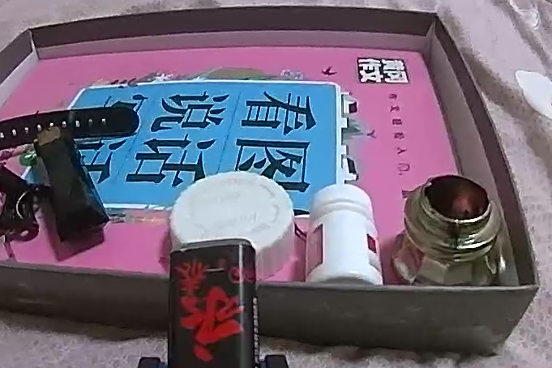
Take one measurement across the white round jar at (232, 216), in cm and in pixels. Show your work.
Real span ≈ 5.0 cm
Endpoints: (178, 197), (293, 239)
Span in pixels = √((293 - 178)² + (239 - 197)²) = 122 px
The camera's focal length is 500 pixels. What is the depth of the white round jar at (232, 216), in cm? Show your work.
Distance = focal length · real span / span in pixels = 500 · 5.0 / 122 = 20.5 cm
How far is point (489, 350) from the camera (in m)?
0.160
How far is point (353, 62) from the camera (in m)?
0.296
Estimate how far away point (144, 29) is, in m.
0.331
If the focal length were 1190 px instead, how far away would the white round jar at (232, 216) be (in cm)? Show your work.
Distance = focal length · real span / span in pixels = 1190 · 5.0 / 122 = 48.8 cm
